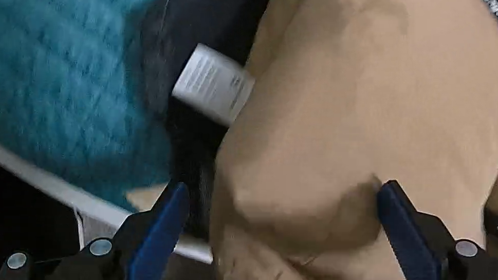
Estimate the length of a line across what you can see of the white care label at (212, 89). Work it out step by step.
True span ≈ 2.8 cm
Endpoints: (199, 111), (230, 59)
Span in the image = √((230 − 199)² + (111 − 59)²) = 61 px
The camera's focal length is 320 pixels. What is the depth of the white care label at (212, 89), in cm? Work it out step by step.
Depth = focal length × true span / span in the image = 320 × 2.8 / 61 = 14.7 cm
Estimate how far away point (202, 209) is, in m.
0.147
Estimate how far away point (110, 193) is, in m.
0.127
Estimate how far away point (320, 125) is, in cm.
11.7
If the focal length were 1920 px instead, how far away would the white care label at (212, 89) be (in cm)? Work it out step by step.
Depth = focal length × true span / span in the image = 1920 × 2.8 / 61 = 88.1 cm
